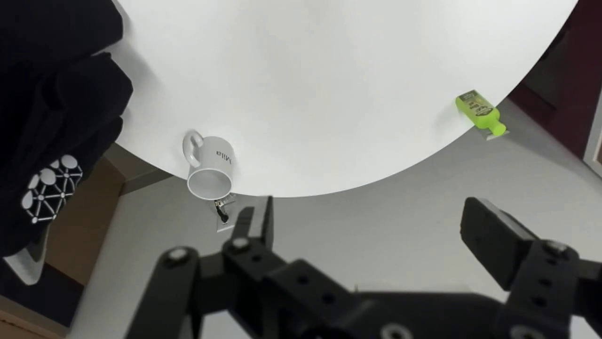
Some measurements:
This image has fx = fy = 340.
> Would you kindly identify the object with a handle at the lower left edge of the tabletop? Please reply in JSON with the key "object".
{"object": "mug"}
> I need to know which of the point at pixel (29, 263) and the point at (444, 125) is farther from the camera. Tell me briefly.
The point at (444, 125), I'd say.
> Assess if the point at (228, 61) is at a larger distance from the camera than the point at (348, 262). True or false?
False
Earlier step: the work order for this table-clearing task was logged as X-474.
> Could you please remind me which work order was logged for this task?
Work order X-474.
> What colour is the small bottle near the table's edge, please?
The small bottle is bright yellow-green.
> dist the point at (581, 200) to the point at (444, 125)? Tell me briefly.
I'd say 440mm.
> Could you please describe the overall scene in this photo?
The photo looks at a white table with a curved edge, with a mug and a small bottle near its rim and a grey floor beyond. Black gripper parts fill the bottom of the view. On the left there is dark fabric with a white pattern of dots and lines.
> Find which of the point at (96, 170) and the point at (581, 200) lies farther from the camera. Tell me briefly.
The point at (96, 170) is deeper.
